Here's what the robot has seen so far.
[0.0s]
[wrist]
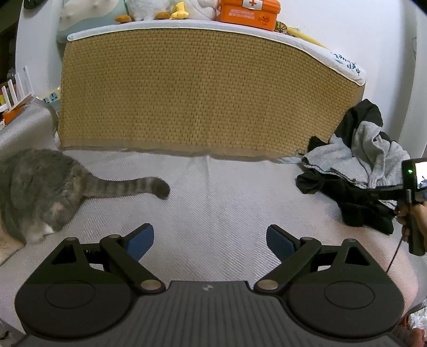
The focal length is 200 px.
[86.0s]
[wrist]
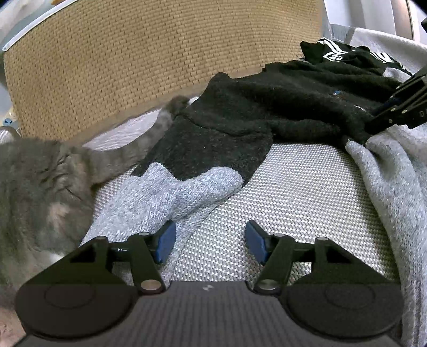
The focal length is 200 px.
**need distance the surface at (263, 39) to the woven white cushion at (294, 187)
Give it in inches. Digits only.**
20.5

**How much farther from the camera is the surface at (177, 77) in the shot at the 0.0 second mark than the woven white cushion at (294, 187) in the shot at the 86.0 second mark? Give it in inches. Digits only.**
15.3

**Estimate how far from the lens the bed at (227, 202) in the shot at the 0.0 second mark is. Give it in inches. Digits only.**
19.4

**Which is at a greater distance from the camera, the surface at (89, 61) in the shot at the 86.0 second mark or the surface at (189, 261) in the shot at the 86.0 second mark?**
surface at (89, 61) in the shot at the 86.0 second mark

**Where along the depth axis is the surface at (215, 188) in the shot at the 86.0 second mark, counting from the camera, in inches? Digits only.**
7.1

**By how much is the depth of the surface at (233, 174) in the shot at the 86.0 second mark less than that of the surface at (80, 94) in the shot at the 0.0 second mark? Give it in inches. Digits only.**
14.5

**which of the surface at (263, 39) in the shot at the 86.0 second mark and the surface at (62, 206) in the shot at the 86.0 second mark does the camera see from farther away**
surface at (263, 39) in the shot at the 86.0 second mark

